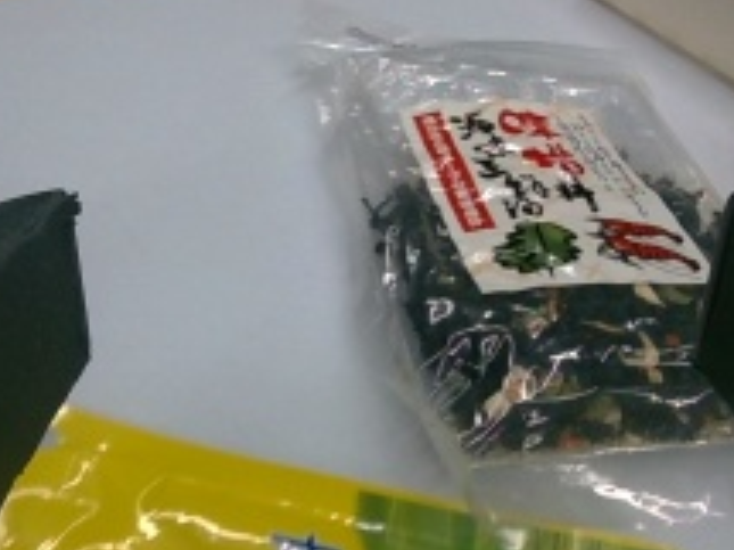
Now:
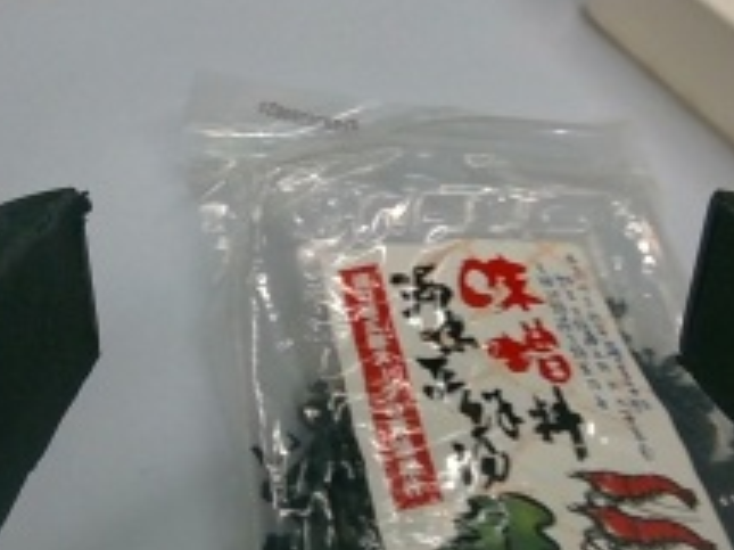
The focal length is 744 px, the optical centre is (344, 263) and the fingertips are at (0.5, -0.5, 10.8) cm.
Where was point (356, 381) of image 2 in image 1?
[430, 169]
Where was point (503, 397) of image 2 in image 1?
[535, 178]
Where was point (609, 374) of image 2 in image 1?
[614, 174]
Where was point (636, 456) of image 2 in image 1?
[635, 214]
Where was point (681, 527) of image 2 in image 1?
[670, 251]
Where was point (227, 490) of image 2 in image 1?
[345, 243]
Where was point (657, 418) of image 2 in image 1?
[651, 198]
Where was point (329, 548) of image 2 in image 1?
[420, 247]
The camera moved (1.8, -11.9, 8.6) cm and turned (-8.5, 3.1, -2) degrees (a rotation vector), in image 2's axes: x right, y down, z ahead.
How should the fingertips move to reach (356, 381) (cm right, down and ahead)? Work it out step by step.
Same point in image 1: (430, 169)
Lens distortion: small
With the camera's turn undone = (430, 169) rotated by (8.5, -3.1, 2) degrees = (397, 57)
Disparity in y = 57 - 381 = -324 px
Pixels from centre = 57 - 263 = -206 px
Depth = (focal length * move down - pixels from centre * move ahead) / disparity = (744 * (-11.9) - (-206) * 8.6) / (-324) = (-8853.6 - (-1771.6)) / (-324) = -7082 / (-324) = 21.9 cm
Right of the camera = (x - centre x) * depth / focal length = (356 - 344) * 21.9 / 744 = 0.4 cm
Down from the camera = (y - centre y) * depth / focal length = (381 - 263) * 21.9 / 744 = 3.5 cm
From the fingertips = (right, down, depth) - fingertips = (0.4, 3.5, 21.9) - (0.5, -0.5, 10.8) = (-0.1, 4.0, 11.1) cm
If I closed now, would that point be between the fingertips? no
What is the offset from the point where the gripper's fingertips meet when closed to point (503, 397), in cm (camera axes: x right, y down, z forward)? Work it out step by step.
Same point in image 1: (535, 178)
Lens distortion: small
With the camera's turn undone = (535, 178) rotated by (8.5, -3.1, 2) degrees = (502, 71)
Disparity in y = 71 - 397 = -326 px
Pixels from centre = 71 - 263 = -192 px
Depth = (focal length * move down - pixels from centre * move ahead) / disparity = (744 * (-11.9) - (-192) * 8.6) / (-326) = (-8853.6 - (-1651.2)) / (-326) = -7202.4 / (-326) = 22.1 cm
Right of the camera = (x - centre x) * depth / focal length = (503 - 344) * 22.1 / 744 = 4.7 cm
Down from the camera = (y - centre y) * depth / focal length = (397 - 263) * 22.1 / 744 = 4.0 cm
From the fingertips = (right, down, depth) - fingertips = (4.7, 4.0, 22.1) - (0.5, -0.5, 10.8) = (4.2, 4.5, 11.3) cm
If I closed now, would that point be between the fingertips? no
